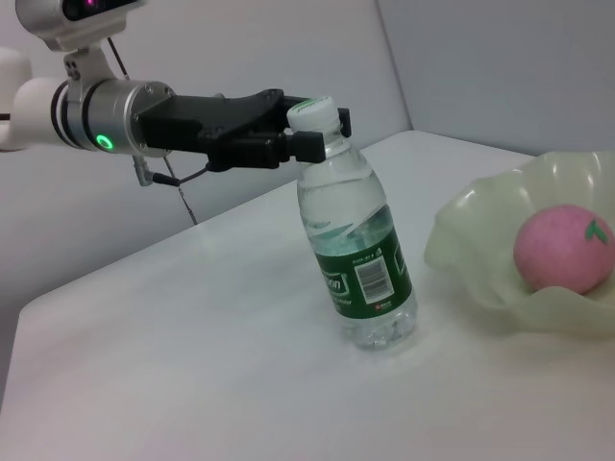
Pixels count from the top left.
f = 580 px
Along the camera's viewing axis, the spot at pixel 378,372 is 16.2 inches out.
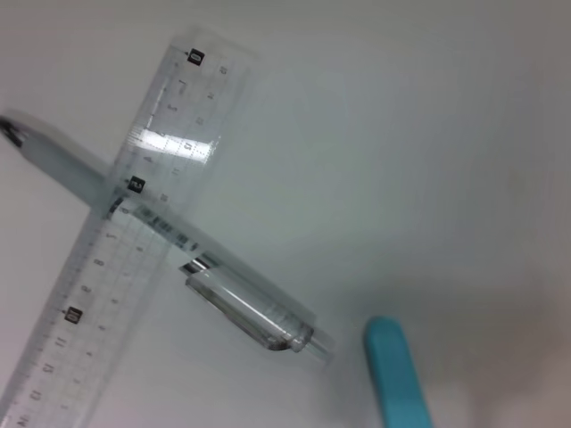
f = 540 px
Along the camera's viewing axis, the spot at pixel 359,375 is 8.0 inches out.
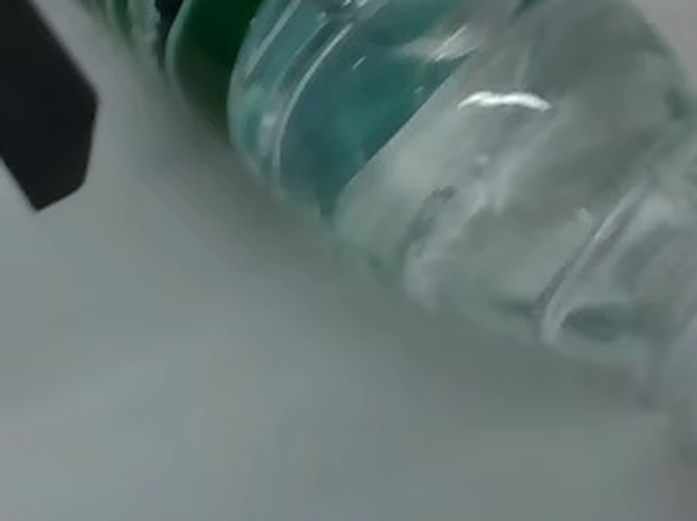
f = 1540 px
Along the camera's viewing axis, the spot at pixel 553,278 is 8.6 inches out.
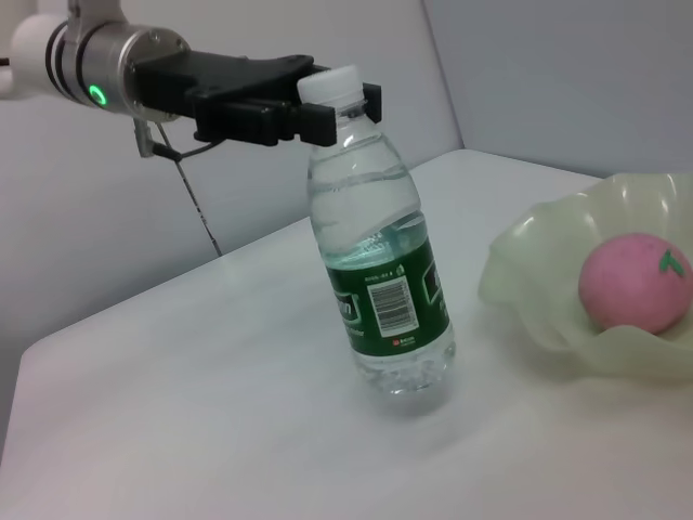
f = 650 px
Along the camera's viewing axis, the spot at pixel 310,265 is 27.1 inches out.
